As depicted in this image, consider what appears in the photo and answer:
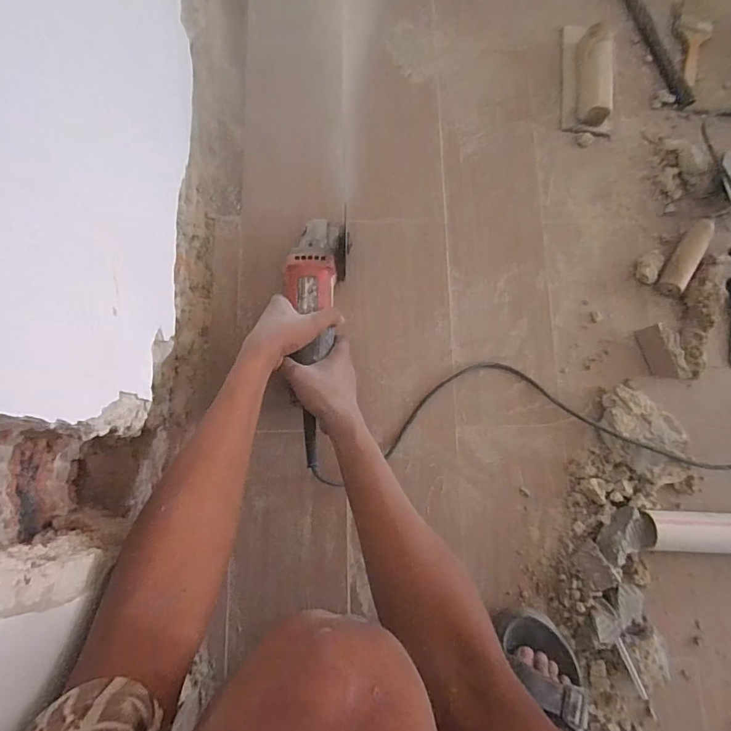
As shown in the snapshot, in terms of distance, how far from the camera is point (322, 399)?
0.463 m

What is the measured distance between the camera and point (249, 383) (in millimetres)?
411

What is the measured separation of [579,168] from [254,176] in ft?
1.607

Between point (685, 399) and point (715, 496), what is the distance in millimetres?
154

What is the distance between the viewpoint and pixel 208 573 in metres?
0.311

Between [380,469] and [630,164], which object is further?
[630,164]

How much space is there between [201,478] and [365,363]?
0.303 meters

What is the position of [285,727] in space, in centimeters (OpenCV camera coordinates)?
(-2.9, 12.9, 15.4)

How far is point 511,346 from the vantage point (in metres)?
0.614

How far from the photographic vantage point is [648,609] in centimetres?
54.7

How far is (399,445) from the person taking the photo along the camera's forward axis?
57.9 centimetres

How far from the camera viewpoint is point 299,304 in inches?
20.82

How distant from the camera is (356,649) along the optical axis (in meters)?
0.184

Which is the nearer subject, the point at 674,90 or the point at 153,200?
the point at 153,200

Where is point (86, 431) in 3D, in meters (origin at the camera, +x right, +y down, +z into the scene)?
(-0.195, 0.046, 0.304)

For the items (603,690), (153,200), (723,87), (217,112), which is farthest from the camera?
(723,87)

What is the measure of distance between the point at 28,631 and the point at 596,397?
630mm

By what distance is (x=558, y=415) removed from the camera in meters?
0.588

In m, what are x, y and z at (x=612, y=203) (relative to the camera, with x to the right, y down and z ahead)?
(0.376, -0.247, 0.660)

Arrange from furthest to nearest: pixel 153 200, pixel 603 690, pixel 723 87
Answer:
pixel 723 87, pixel 603 690, pixel 153 200

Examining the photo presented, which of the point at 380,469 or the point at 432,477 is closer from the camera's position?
the point at 380,469

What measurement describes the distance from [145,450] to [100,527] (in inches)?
4.15

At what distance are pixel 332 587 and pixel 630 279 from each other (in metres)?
0.594
